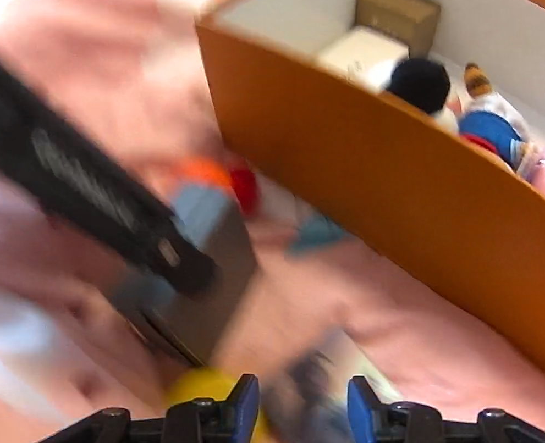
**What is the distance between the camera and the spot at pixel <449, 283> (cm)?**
The camera is 21.6 centimeters from the spot at pixel <449, 283>.

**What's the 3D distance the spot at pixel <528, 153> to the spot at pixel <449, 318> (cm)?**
11.3 centimeters

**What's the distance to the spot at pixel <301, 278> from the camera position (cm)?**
Close to 24.5 centimeters.

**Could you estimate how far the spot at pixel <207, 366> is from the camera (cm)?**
Close to 21.2 centimeters.

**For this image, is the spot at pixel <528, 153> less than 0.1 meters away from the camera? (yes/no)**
no

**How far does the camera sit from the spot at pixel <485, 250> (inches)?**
It's about 6.9 inches away.

